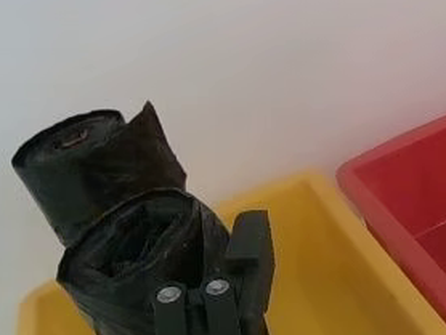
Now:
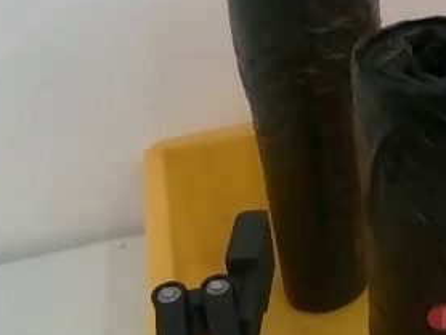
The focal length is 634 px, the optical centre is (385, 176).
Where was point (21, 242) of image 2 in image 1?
out of view
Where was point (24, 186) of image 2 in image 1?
out of view
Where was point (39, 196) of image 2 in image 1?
out of view
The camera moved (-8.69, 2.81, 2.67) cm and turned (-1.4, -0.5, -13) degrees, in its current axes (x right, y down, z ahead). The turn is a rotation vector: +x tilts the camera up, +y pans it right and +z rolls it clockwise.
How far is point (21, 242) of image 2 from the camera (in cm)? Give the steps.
Same point in image 1: out of view, so can't triangulate
Estimated depth: about 35.9 cm
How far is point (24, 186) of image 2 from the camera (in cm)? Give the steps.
Same point in image 1: out of view, so can't triangulate
Estimated depth: about 34.2 cm
